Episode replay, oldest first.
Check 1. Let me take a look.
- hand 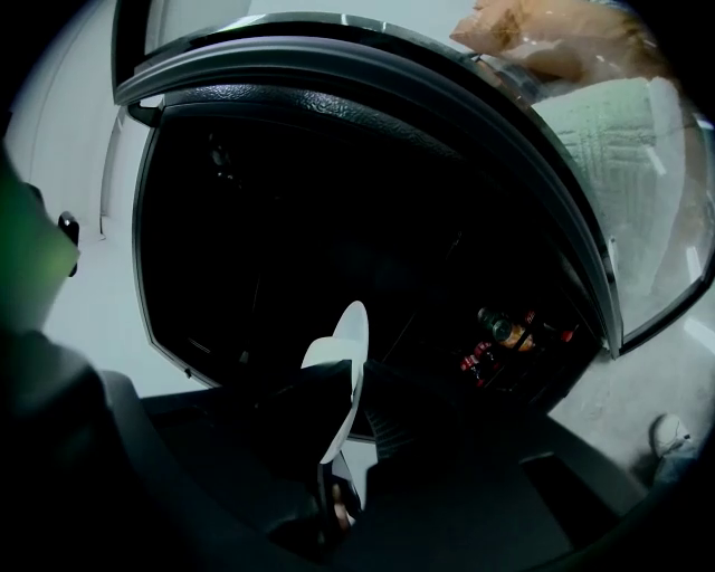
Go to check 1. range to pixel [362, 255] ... 40.0cm
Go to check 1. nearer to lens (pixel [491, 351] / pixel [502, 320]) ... Pixel [502, 320]
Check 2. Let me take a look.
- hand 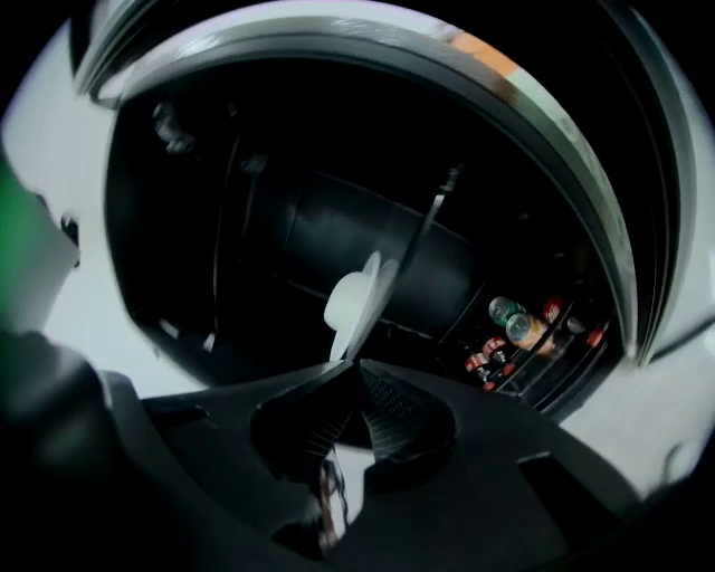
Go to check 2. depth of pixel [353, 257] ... 35.7cm
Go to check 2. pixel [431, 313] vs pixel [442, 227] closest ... Pixel [442, 227]
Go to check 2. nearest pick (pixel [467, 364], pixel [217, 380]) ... Pixel [217, 380]
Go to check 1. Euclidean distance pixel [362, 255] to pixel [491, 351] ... 42.8cm
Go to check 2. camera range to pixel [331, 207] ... 32.0cm
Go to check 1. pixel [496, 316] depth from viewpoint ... 33.1cm
